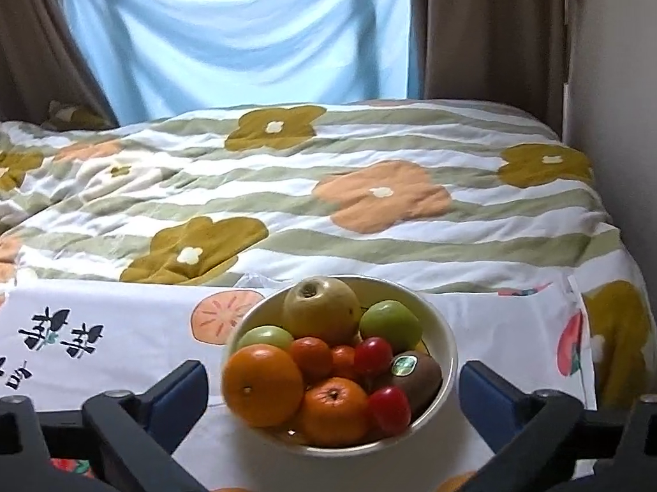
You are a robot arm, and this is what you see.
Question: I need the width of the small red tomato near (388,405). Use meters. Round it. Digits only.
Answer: 0.03

